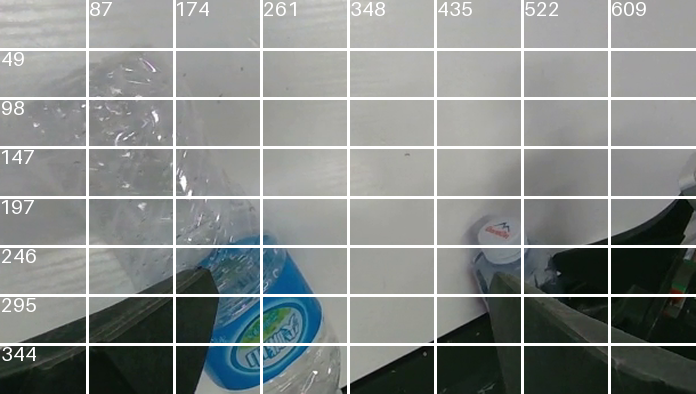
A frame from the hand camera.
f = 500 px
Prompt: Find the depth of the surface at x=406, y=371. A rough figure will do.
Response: 354 millimetres.

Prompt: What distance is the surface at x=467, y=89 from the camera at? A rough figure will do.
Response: 336 millimetres.

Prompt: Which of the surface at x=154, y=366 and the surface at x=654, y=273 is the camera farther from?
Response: The surface at x=654, y=273.

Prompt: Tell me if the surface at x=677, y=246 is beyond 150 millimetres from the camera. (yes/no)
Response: Yes.

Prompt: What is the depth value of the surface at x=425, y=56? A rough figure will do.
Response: 311 millimetres.

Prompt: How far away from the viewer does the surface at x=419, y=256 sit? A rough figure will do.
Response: 339 millimetres.

